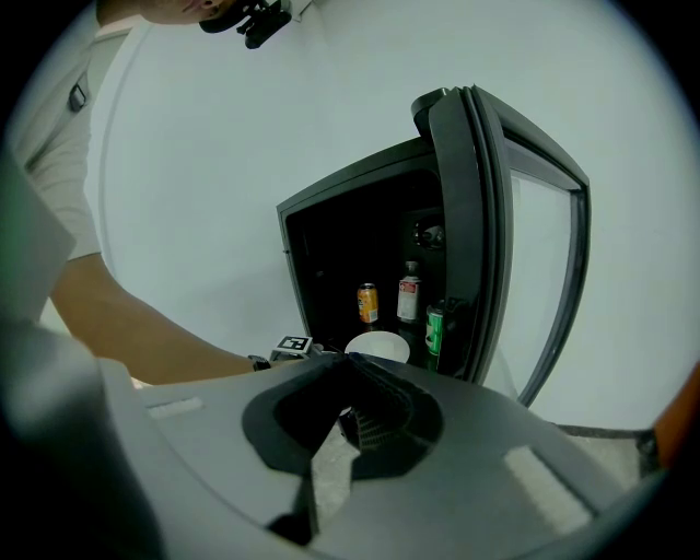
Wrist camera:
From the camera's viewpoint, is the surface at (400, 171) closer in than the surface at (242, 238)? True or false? true
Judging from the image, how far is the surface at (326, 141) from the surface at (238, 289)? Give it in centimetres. around 75.8 cm
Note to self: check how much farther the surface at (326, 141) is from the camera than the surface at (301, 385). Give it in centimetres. around 58.8 cm
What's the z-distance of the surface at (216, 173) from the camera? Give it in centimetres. around 42.0 cm
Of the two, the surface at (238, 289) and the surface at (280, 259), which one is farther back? the surface at (280, 259)
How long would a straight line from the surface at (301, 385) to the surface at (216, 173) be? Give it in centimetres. around 70.0 cm
